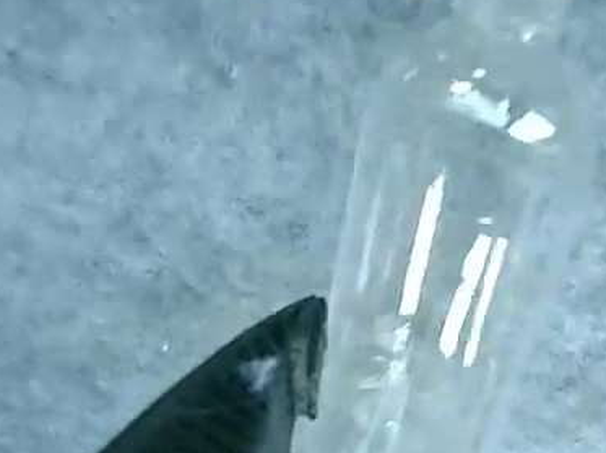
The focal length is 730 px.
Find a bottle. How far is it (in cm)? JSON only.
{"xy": [475, 143], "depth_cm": 15.5}
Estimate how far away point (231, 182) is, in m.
0.160
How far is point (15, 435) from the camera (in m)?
0.189
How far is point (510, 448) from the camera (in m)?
0.187
